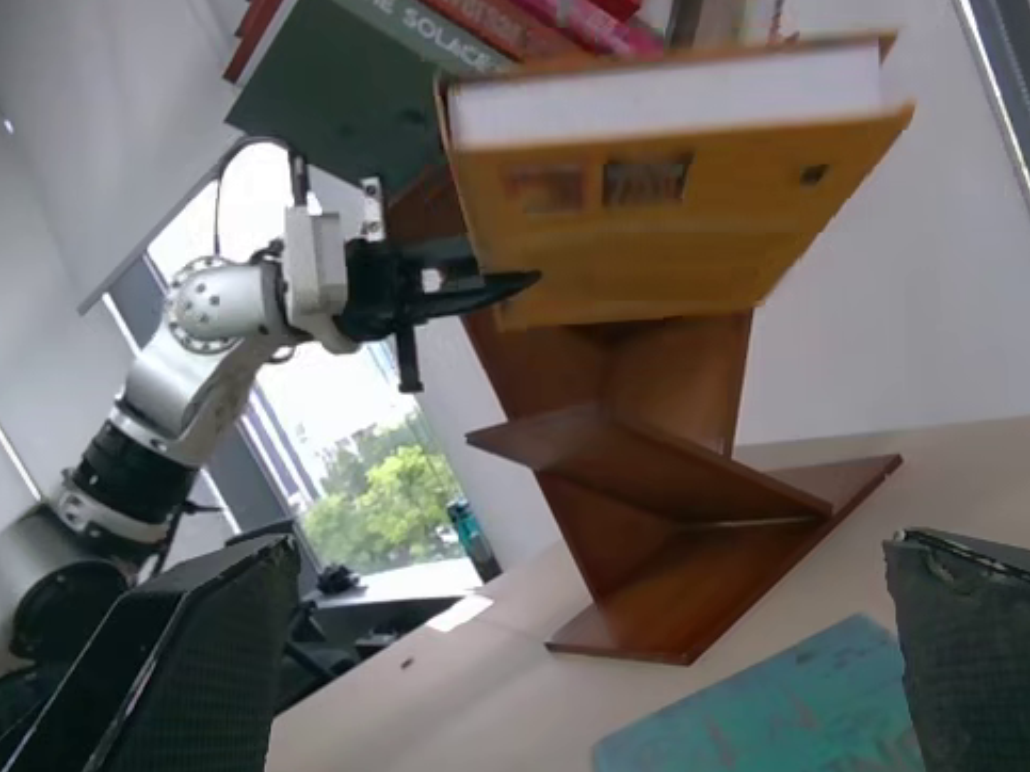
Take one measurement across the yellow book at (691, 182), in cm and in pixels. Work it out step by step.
Real span ≈ 17.0 cm
Edges: (460, 202), (872, 167)
Apparent span = √((872 − 460)² + (202 − 167)²) = 413 px
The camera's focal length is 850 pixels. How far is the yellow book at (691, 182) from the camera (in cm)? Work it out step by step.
Distance from the camera = focal length × real span ÷ apparent span = 850 × 17.0 ÷ 413 = 35.0 cm
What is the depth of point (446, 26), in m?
0.447
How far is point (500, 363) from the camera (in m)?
0.662
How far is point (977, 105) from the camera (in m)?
0.771
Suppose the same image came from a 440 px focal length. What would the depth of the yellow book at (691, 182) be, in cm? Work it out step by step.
Distance from the camera = focal length × real span ÷ apparent span = 440 × 17.0 ÷ 413 = 18.1 cm
